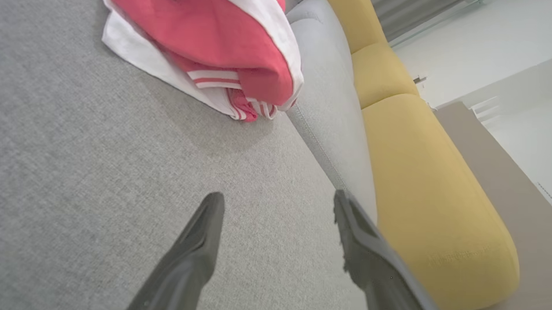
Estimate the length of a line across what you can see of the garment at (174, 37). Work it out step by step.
Physical size ≈ 13.8 cm
Edge pixels: (102, 37), (295, 37)
Size in the image = 295 − 102 = 193 px
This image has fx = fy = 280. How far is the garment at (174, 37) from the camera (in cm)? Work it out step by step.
Distance = focal length × physical size ÷ size in the image = 280 × 13.8 ÷ 193 = 20.0 cm
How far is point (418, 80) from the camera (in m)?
2.31
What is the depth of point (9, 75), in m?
0.13
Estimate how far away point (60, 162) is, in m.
0.14
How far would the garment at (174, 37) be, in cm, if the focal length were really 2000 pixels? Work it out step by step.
Distance = focal length × physical size ÷ size in the image = 2000 × 13.8 ÷ 193 = 143.0 cm
